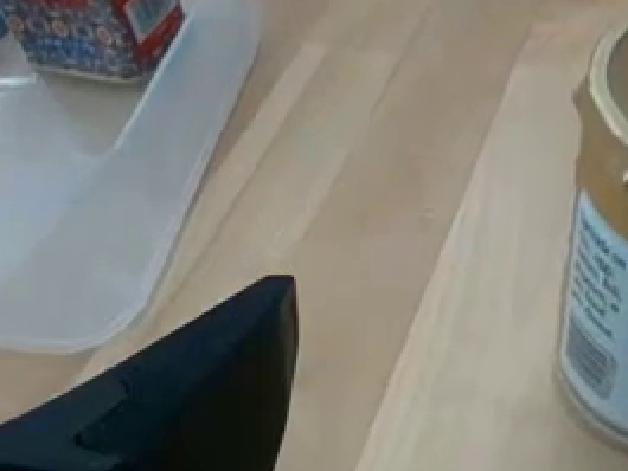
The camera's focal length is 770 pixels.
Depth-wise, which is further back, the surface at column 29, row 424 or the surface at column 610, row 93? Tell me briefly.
Farther: the surface at column 610, row 93
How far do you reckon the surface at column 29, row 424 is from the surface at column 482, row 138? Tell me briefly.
Around 237 mm, point to point.
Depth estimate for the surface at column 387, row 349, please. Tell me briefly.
It's 236 mm away.
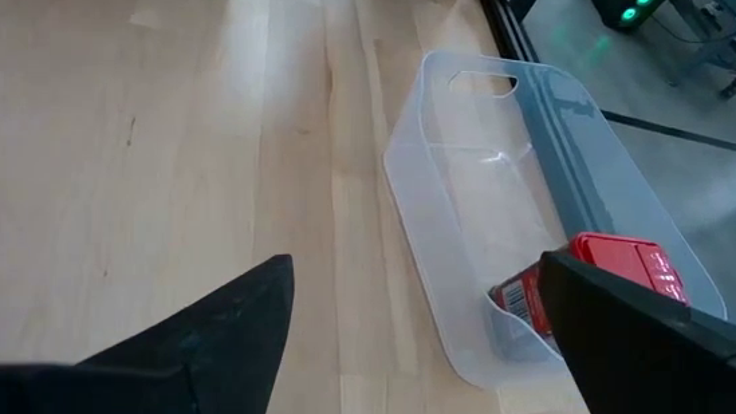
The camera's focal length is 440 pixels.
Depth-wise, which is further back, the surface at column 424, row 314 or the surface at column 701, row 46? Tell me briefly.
Farther: the surface at column 701, row 46
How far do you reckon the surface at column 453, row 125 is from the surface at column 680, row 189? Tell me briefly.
Around 2252 mm, point to point.
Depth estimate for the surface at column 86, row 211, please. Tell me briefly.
It's 223 mm away.
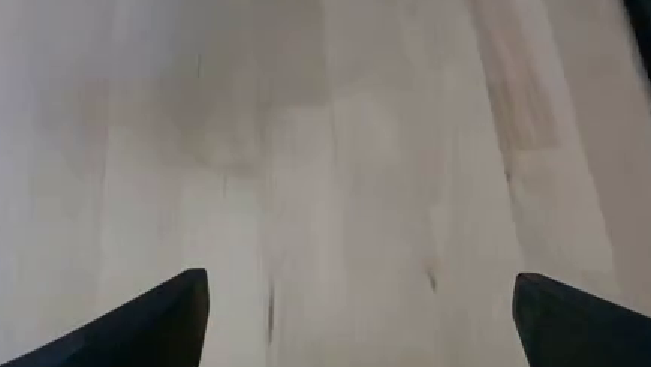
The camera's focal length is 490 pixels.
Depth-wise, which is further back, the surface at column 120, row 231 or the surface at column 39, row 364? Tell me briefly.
Farther: the surface at column 120, row 231
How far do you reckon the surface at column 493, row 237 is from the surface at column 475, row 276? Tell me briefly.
Around 25 mm, point to point.
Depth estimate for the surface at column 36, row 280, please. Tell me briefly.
It's 268 mm away.
